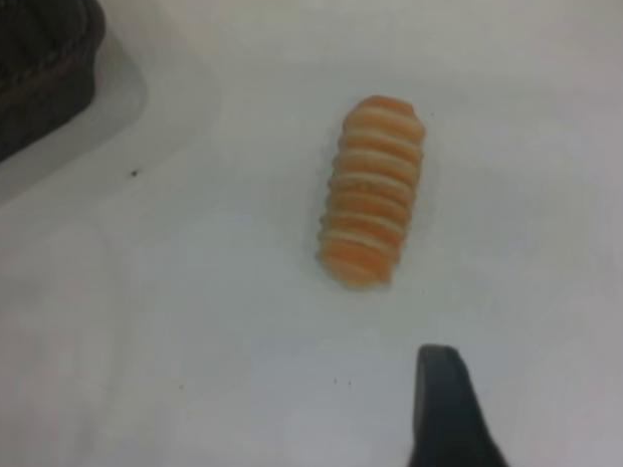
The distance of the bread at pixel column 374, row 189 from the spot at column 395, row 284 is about 2.9 inches.
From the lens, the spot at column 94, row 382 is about 17.0 inches away.
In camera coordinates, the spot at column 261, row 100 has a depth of 20.1 inches.
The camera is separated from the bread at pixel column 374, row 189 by 16.7 inches.
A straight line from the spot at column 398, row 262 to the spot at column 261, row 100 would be 7.1 inches long.
